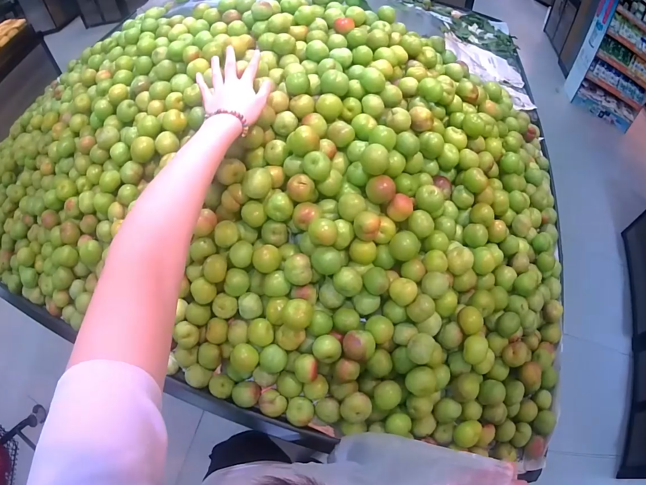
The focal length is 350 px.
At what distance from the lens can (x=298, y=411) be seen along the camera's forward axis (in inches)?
17.42

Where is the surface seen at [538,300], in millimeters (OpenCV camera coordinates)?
(359, 87, 493)

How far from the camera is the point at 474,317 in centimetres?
44.6

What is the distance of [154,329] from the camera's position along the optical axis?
22.9cm

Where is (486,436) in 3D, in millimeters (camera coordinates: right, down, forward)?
(247, 269, 410)

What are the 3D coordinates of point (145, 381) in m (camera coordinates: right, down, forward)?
(-0.107, 0.084, 0.181)

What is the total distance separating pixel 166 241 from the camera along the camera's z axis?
27.3 cm

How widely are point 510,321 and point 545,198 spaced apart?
10.90 inches

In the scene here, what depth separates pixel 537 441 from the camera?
410mm

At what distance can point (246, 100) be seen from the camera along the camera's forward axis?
0.445 m

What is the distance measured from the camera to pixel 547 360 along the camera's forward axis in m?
0.457

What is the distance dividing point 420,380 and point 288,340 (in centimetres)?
18.6

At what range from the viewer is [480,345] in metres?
0.425

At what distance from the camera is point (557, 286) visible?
53.1cm
